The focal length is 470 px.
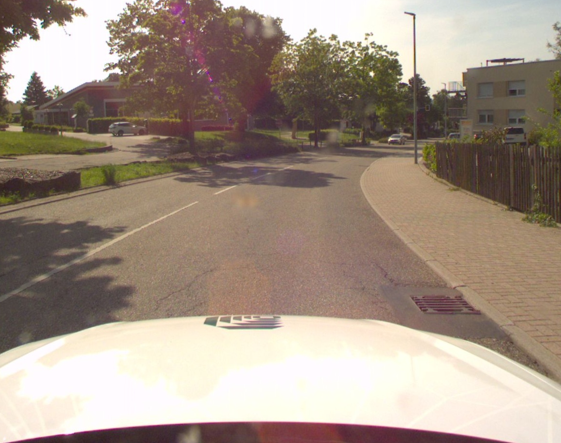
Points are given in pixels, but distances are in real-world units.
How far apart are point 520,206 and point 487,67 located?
47.8 meters

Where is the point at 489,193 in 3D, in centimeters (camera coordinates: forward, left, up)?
(1092, -453, 67)

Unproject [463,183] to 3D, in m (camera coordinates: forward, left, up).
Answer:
(12.95, -4.73, 1.06)

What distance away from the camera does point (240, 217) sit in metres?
9.26

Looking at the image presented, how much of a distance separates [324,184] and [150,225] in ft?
27.7

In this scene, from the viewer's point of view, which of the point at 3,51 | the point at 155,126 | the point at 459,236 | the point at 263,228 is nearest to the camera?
the point at 459,236

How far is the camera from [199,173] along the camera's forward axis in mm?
19921

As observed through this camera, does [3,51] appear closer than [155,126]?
Yes

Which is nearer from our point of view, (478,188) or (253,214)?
(253,214)

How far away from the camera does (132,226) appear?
8.35m

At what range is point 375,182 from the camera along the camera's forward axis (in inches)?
639

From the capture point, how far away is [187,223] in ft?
28.5

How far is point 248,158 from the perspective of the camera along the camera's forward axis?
2979 cm

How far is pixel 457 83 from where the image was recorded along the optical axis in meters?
56.4

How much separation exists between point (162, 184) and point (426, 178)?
9.05 metres

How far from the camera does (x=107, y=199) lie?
11.9 metres

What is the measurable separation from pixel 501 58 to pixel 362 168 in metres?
47.6

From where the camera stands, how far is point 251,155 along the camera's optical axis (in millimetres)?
30414

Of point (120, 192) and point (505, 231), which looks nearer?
point (505, 231)

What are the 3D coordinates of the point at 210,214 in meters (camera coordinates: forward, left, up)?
(9.69, 1.50, 0.17)

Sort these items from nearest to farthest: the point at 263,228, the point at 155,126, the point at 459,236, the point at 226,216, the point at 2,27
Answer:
the point at 459,236
the point at 263,228
the point at 226,216
the point at 2,27
the point at 155,126

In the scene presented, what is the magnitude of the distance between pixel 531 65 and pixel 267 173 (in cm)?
3887

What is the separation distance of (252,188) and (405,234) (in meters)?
7.46
